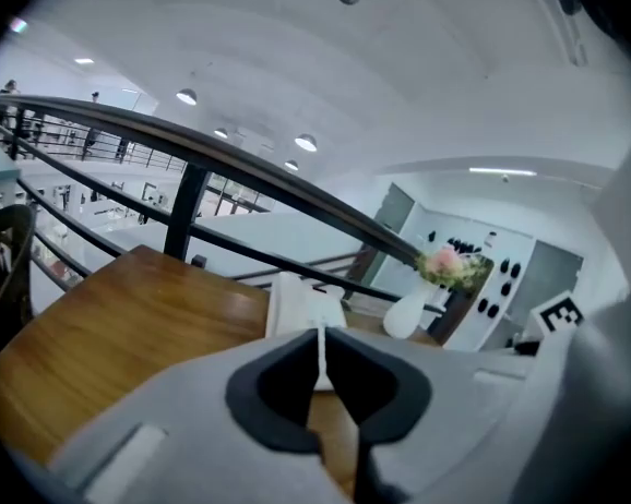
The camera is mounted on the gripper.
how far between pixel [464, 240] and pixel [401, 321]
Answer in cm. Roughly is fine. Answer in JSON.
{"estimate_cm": 418}
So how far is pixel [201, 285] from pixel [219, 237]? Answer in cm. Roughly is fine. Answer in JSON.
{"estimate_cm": 19}
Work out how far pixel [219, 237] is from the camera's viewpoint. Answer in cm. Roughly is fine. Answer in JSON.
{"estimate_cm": 50}
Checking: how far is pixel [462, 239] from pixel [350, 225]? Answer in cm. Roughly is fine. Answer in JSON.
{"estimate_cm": 424}
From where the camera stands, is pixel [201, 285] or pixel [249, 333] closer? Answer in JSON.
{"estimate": "pixel [249, 333]"}
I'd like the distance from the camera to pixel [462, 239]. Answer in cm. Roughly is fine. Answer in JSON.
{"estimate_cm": 317}
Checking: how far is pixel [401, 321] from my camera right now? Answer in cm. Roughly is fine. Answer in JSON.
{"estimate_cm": 49}
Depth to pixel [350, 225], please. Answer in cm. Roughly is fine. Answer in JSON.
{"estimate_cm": 60}
